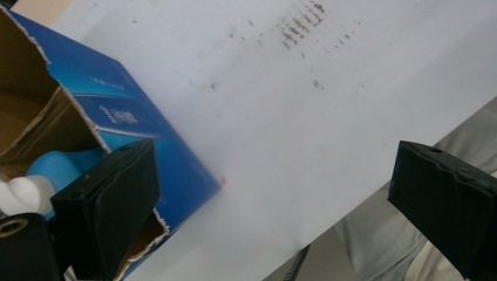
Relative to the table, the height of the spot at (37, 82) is 78 mm.
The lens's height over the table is 357 mm.
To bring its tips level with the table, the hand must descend 243 mm.
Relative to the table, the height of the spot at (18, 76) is 101 mm.
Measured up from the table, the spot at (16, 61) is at 114 mm.
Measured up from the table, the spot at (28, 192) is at 193 mm.
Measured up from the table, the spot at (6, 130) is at 132 mm.
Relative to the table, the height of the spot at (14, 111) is 108 mm.
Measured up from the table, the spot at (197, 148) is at 0 mm.
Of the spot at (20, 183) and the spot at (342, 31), the spot at (20, 183) is higher.
